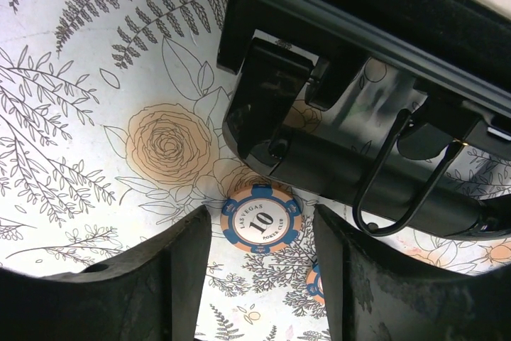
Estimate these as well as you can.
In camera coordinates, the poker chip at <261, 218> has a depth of 0.15 m.
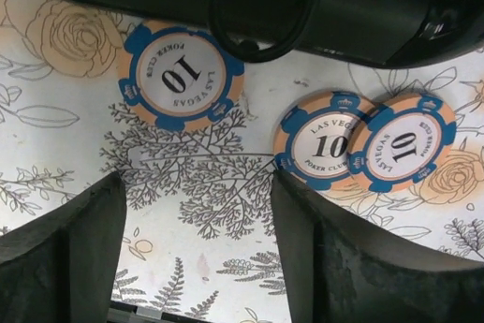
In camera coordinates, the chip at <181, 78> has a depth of 0.13 m.
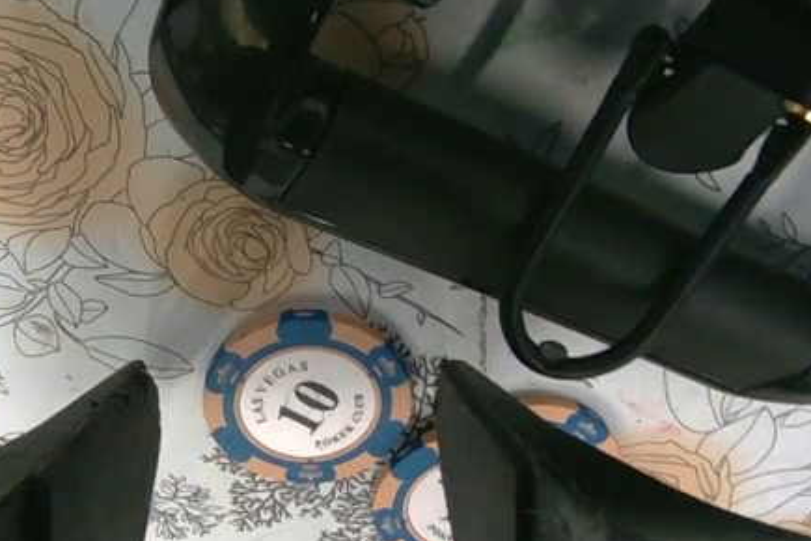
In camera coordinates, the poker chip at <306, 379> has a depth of 0.15 m.
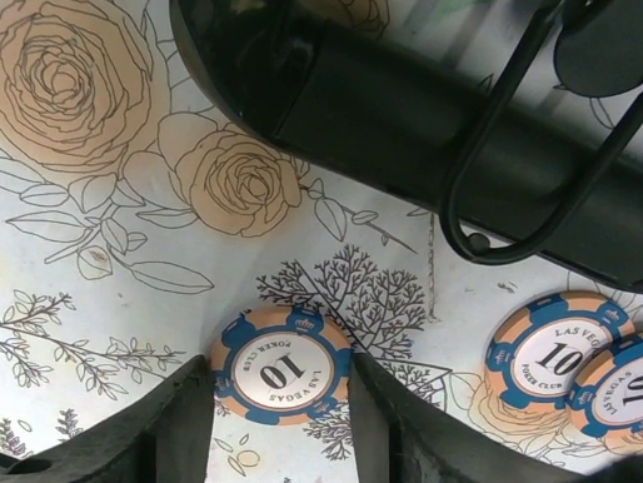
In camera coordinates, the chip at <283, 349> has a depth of 0.15 m.
